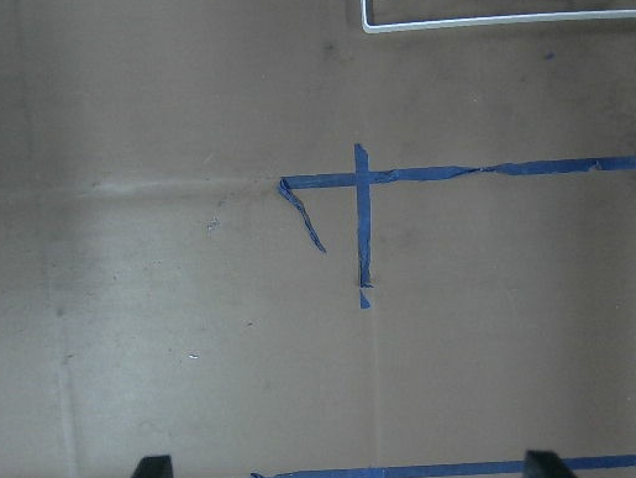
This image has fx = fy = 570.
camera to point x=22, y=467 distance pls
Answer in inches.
about 18.3 inches
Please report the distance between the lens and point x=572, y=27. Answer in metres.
about 0.439 metres
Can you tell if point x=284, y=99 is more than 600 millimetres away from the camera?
no
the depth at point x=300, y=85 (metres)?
about 0.440 metres
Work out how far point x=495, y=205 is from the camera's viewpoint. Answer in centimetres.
about 45.0 centimetres
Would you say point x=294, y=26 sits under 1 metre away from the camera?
yes
